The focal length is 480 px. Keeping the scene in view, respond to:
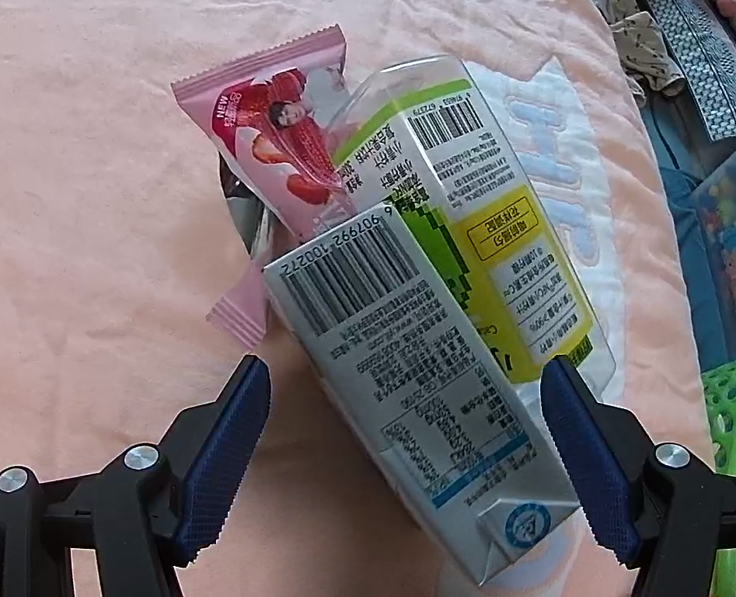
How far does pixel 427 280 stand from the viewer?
0.13m

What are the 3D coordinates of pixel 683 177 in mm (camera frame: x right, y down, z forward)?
(597, -215, 744)

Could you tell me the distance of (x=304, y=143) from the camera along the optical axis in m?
0.18

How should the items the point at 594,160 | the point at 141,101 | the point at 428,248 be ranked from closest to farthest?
the point at 428,248
the point at 141,101
the point at 594,160

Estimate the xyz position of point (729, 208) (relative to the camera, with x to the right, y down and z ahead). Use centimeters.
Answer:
(62.6, -13.8, 64.8)

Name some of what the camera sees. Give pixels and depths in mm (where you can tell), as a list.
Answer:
- pink blanket (15, 178): 167 mm
- white milk carton (420, 380): 122 mm
- pink snack wrapper (287, 140): 181 mm
- clear green-labelled bottle (474, 194)

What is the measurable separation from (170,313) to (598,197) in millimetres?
234

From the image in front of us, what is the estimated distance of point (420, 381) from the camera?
122mm

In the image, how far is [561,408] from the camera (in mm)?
104

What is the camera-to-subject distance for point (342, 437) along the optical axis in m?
0.18

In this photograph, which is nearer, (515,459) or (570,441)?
(570,441)

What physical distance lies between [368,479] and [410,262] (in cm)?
9.4

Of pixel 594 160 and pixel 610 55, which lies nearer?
pixel 594 160

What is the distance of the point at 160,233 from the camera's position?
180 millimetres

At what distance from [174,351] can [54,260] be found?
2.53 inches

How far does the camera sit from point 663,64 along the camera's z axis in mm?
756

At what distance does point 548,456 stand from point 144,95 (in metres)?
0.22

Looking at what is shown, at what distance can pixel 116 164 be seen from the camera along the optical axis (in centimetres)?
18.3
